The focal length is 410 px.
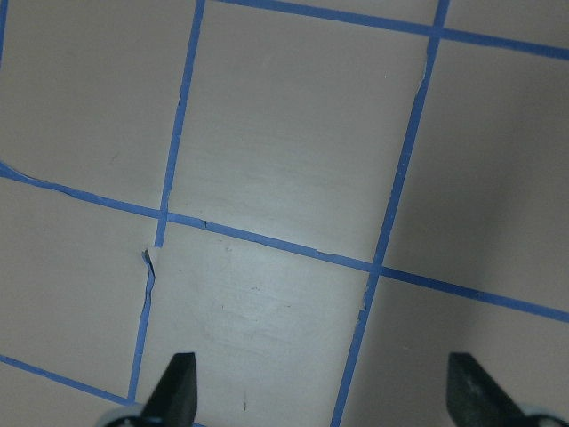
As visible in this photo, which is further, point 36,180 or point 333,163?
point 36,180

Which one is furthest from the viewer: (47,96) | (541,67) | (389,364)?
(47,96)

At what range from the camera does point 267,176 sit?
0.440 metres

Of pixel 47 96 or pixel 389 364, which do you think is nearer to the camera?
pixel 389 364

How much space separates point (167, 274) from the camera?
0.477m

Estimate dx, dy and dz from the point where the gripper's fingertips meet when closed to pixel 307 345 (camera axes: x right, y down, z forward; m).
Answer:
(0.009, 0.089, 0.297)

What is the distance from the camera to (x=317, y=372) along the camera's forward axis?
1.505 ft

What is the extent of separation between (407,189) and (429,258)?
74 millimetres

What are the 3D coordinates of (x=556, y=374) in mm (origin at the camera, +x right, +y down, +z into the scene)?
(270, 163, 412)

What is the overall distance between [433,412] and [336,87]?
35.8 cm

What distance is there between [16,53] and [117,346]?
0.366 meters

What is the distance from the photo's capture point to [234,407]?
0.484 meters

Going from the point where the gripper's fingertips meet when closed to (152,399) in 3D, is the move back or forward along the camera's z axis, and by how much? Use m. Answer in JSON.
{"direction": "back", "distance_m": 0.046}

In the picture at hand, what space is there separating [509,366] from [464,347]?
48 millimetres

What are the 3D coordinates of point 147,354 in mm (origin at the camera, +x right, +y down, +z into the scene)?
(-170, 171, 496)

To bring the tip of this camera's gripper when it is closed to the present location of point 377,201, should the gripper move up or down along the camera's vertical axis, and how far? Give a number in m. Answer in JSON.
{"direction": "up", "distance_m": 0.070}

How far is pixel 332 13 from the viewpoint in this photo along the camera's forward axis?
0.408 meters

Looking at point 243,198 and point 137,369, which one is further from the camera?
point 137,369

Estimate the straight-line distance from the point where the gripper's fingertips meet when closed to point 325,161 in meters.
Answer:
0.290

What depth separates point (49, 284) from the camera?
508 millimetres

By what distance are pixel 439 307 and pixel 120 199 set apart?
0.372m

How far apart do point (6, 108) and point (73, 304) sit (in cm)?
24.9

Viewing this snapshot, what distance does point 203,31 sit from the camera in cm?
43.3

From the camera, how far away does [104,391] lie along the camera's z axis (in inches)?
20.23

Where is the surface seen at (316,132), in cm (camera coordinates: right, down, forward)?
(2.9, -8.2, 42.5)

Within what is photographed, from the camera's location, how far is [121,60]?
45.4cm

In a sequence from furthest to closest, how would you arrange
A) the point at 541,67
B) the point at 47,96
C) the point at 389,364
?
the point at 47,96, the point at 389,364, the point at 541,67
